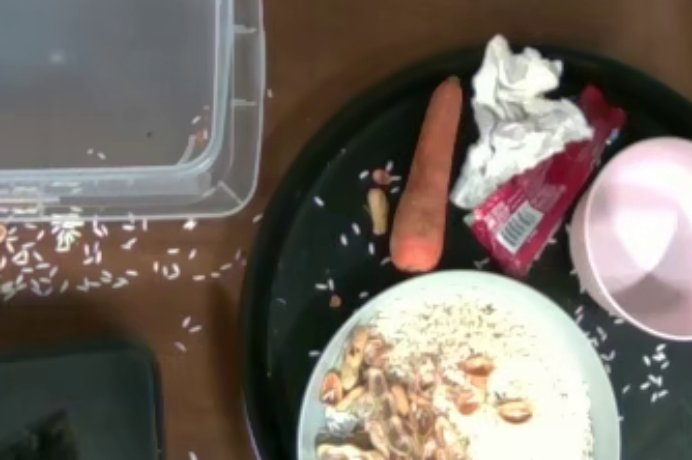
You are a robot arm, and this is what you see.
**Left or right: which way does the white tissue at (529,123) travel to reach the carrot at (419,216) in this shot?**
Left.

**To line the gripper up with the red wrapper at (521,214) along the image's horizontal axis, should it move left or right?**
Right.

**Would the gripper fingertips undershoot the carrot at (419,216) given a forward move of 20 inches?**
No.

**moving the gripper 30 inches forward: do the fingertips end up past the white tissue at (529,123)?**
Yes.

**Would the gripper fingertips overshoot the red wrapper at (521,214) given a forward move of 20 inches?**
Yes.

